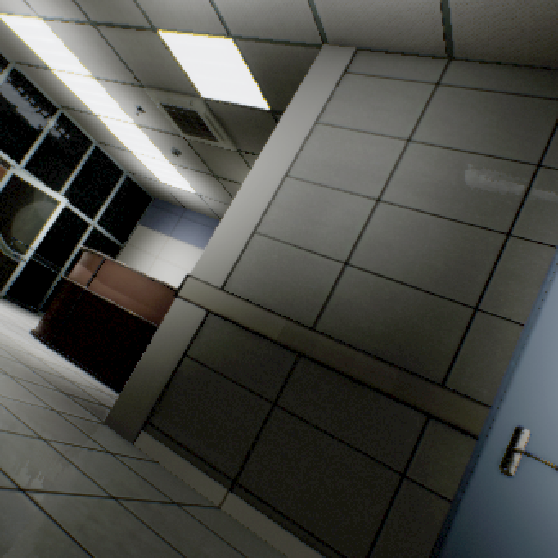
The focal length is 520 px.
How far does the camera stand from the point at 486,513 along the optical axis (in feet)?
7.76

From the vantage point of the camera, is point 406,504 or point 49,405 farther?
point 49,405

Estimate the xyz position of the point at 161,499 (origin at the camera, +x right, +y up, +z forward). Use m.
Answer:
(-0.56, -1.04, 2.49)

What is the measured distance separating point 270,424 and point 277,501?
0.41 metres

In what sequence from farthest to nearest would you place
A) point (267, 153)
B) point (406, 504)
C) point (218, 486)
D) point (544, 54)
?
1. point (267, 153)
2. point (544, 54)
3. point (218, 486)
4. point (406, 504)

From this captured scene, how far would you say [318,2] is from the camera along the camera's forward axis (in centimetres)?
377

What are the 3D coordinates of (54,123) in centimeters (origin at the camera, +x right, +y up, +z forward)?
(-387, 269, 879)

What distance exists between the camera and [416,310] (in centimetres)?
306

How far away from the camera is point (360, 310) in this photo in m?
3.18

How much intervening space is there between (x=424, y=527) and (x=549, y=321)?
1.17 meters

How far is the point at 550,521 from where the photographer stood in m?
2.29

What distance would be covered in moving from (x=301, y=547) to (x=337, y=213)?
6.55ft

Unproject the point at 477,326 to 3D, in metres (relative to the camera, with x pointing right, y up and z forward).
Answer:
(1.07, -0.25, 2.91)

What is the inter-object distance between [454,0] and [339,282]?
187 cm

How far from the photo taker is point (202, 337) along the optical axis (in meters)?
3.50

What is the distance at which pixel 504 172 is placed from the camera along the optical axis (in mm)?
3215

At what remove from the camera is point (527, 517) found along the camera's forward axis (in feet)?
7.61

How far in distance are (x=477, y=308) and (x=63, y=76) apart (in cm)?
693

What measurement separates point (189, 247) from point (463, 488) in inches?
335

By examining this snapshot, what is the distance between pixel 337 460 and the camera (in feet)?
9.46

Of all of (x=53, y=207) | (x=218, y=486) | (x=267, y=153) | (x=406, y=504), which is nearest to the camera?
(x=406, y=504)

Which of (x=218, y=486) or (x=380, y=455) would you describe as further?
(x=218, y=486)

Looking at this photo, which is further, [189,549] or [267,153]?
[267,153]
